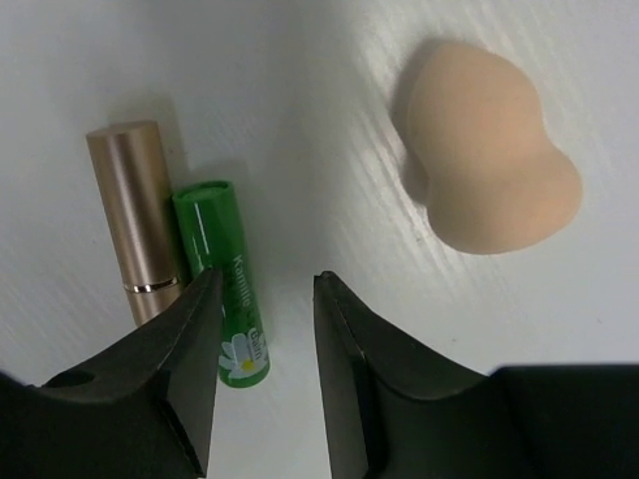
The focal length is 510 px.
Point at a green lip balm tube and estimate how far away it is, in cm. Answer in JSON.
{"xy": [204, 206], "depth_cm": 14.6}
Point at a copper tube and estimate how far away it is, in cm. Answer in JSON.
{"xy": [126, 151], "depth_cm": 14.5}
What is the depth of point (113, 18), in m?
0.15
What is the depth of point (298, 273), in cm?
17.2
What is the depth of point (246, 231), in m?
0.17
